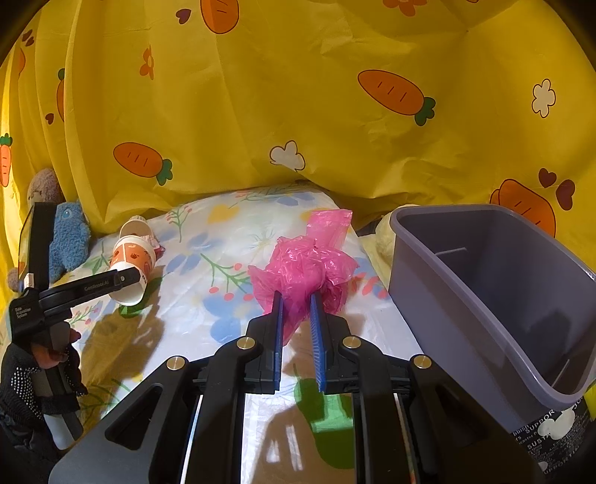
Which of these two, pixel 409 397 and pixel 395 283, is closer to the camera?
pixel 409 397

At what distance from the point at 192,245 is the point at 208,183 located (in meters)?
0.154

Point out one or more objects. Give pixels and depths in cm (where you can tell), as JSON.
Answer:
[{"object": "yellow carrot-print curtain", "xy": [298, 93], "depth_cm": 33.6}, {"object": "grey bin", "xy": [495, 298]}, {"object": "crumpled pink plastic bag", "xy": [306, 268], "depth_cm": 11.5}]

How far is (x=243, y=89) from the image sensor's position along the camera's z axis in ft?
0.924

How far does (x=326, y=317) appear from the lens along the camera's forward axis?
94 mm

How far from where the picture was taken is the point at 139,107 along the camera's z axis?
0.343 m

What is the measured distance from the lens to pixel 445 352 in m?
0.129

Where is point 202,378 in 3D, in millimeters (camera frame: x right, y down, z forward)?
(-32, 46, 64)

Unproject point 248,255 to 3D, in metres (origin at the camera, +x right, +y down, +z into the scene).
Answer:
(-0.063, 0.015, 0.298)

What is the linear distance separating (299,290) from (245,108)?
30.7cm

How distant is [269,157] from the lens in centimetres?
36.0

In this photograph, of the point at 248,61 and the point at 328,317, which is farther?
the point at 248,61

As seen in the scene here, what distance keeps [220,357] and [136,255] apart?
25.6 centimetres

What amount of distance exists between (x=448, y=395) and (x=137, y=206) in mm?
583

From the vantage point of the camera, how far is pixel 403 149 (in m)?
0.410

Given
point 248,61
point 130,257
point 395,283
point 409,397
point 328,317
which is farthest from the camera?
point 248,61

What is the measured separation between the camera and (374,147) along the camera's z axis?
1.351ft

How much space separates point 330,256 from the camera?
0.414 feet
